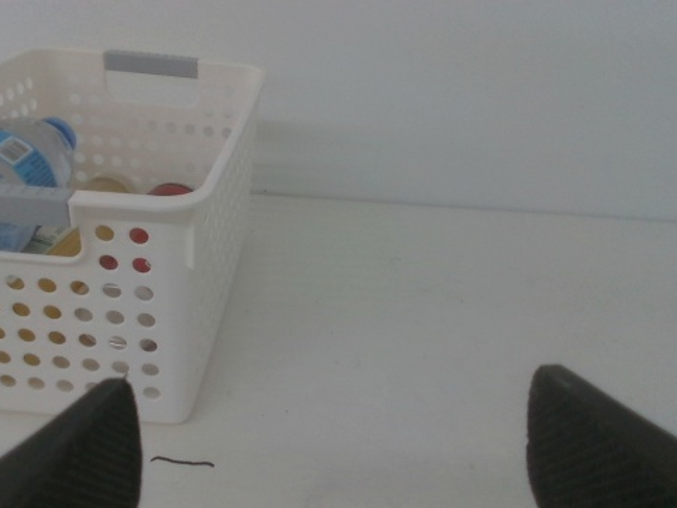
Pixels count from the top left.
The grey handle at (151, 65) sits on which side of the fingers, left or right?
Left, no doubt.

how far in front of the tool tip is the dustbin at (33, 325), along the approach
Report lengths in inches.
About 7.4 inches, forward only.

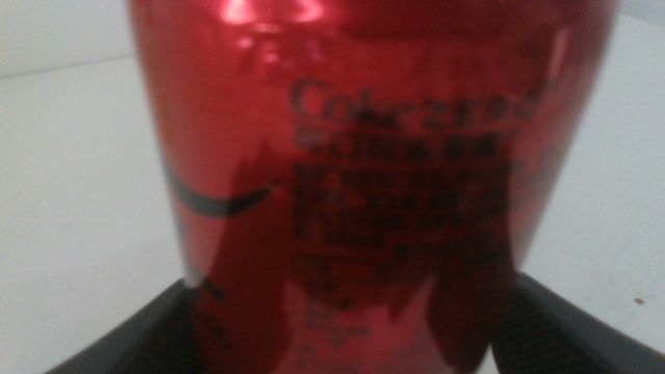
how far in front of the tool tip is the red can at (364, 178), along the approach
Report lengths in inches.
About 3.5 inches, forward only.

